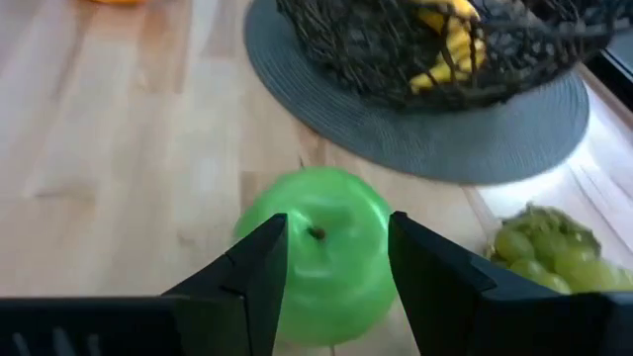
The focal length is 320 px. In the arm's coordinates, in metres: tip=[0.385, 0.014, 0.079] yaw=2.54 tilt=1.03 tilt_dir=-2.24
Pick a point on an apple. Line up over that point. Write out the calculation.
Apple: pixel (316, 253)
Spot straight below the gripper: (334, 260)
Offset right in the picture ≈ -0.007 m
Offset up in the picture ≈ 0.003 m
Picture right, in the arm's axes = (cos(yaw), sin(yaw)) = (cos(2.54), sin(2.54)) = (-0.824, 0.566)
Picture up, in the arm's axes = (-sin(yaw), cos(yaw)) = (-0.566, -0.824)
Move = offset right × picture right + offset up × picture up = -0.007 × (-0.824, 0.566) + 0.003 × (-0.566, -0.824) = (0.004, -0.006) m
Goal = tip + move = (0.385, 0.014) + (0.004, -0.006) = (0.389, 0.008) m
Length of the move = √(0.004² + (-0.006)²) = 0.007 m
Lined up before moving (within 0.02 m)? 0.007 < 0.02, so yes
